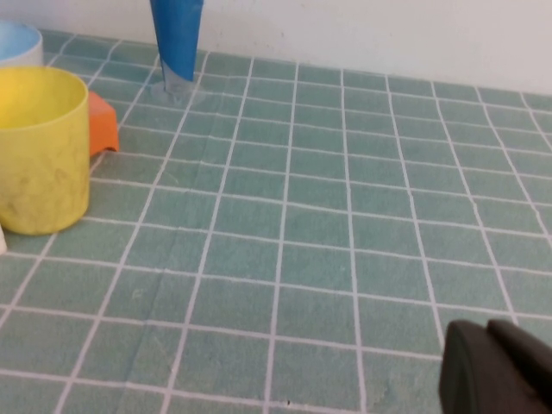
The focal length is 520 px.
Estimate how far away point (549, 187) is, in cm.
44.3
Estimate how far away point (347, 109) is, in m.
0.505
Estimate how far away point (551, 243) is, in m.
0.389
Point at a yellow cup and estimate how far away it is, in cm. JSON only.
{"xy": [40, 147], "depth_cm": 29.4}
